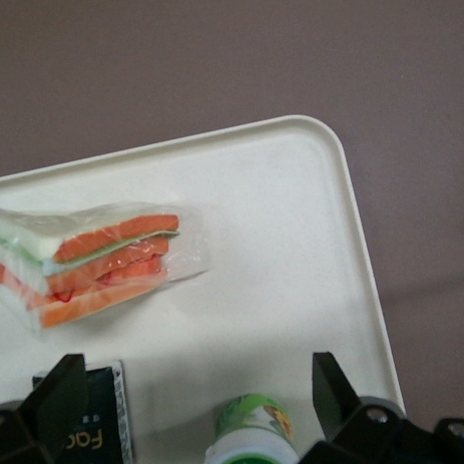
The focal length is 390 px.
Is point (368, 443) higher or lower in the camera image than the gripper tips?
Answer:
lower
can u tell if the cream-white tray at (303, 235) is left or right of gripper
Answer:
right
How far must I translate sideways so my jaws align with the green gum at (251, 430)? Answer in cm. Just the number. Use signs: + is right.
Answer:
+2.2
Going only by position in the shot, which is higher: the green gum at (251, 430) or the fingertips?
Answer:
the fingertips
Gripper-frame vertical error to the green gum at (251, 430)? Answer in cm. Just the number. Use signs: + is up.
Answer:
-5.7
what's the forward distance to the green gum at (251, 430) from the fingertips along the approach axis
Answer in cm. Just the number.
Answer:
3.4
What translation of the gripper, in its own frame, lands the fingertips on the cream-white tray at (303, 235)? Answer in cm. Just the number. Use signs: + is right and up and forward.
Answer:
(+6.3, +3.0, +12.2)
